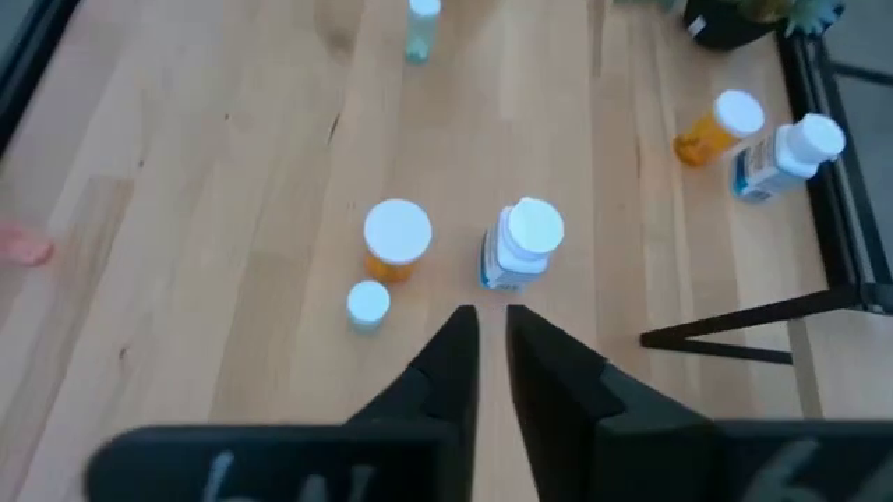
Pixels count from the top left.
**Question:** If a tool must reach the white cap @ (398, 223) from the side not facing the white bottle @ (776, 165), is that left or right, from the camera's view?
**Answer:** left

**Question:** To keep a tool well away from the white bottle @ (776, 165), on which side of the small white-capped medicine bottle @ (367, 297) should it wait, right or left in the image?
**Answer:** left

**Question:** Which is safer from a crop that removes the top part of the photo, the small greenish bottle @ (426, 21) or the white cap @ (398, 223)?
**Answer:** the white cap

